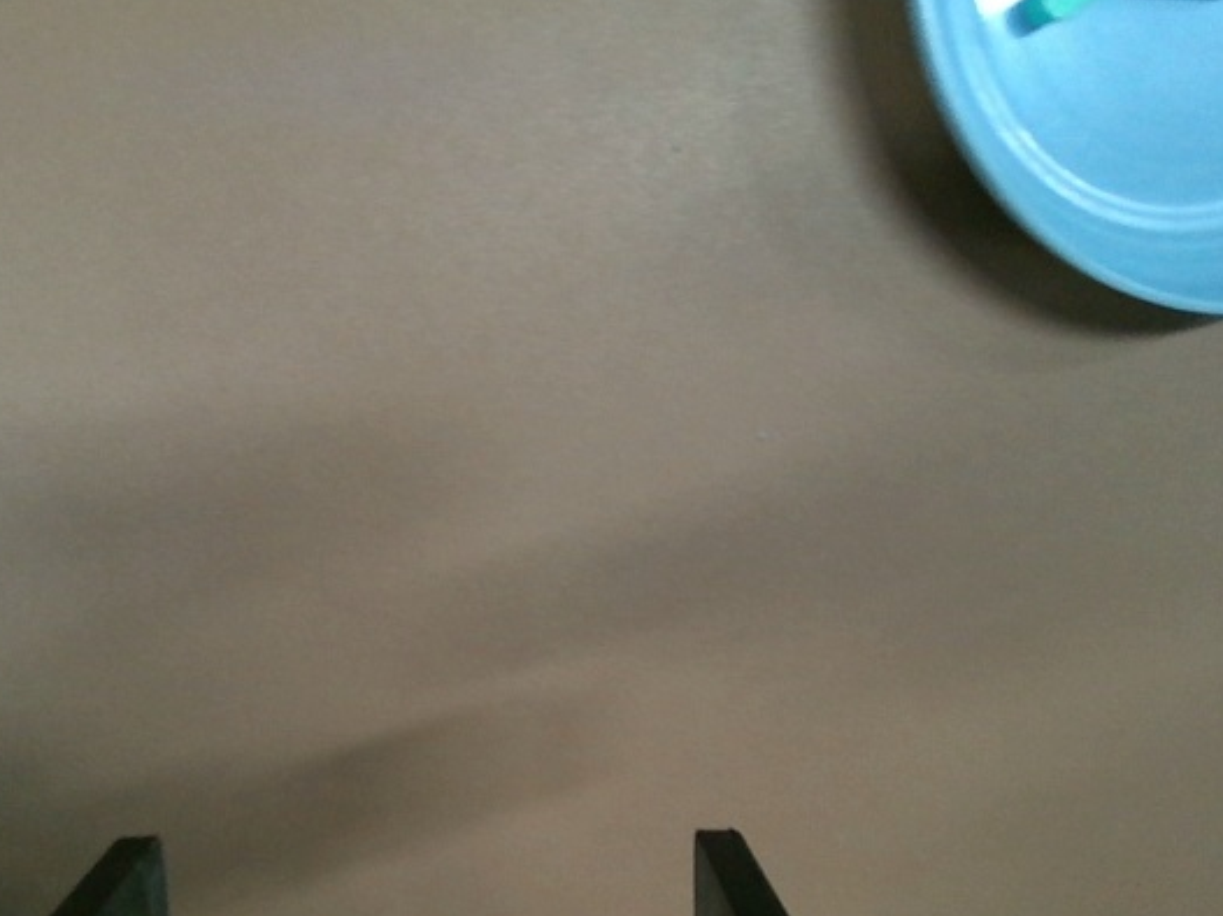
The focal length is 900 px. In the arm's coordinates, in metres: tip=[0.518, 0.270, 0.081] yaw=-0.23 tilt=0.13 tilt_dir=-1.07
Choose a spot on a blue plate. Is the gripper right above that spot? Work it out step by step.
Blue plate: at (1086, 117)
Spot straight below the gripper: (421, 669)
Offset right in the picture ≈ 0.174 m
Offset up in the picture ≈ 0.142 m
Picture right, in the arm's axes = (cos(yaw), sin(yaw)) = (cos(-0.23), sin(-0.23)) = (0.974, -0.228)
Picture up, in the arm's axes = (-sin(yaw), cos(yaw)) = (0.228, 0.974)
Move = offset right × picture right + offset up × picture up = 0.174 × (0.974, -0.228) + 0.142 × (0.228, 0.974) = (0.202, 0.099) m
Target = tip + move = (0.518, 0.270) + (0.202, 0.099) = (0.720, 0.369) m
Length of the move = √(0.202² + 0.099²) = 0.225 m
Lined up (within 0.02 m)? 0.225 ≥ 0.02, so no
